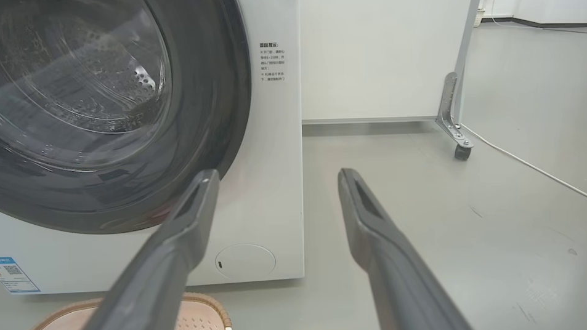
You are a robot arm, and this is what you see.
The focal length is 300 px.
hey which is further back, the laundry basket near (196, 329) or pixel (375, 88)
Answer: pixel (375, 88)
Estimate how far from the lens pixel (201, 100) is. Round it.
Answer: about 15 inches
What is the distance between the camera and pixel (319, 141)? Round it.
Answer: about 45 inches
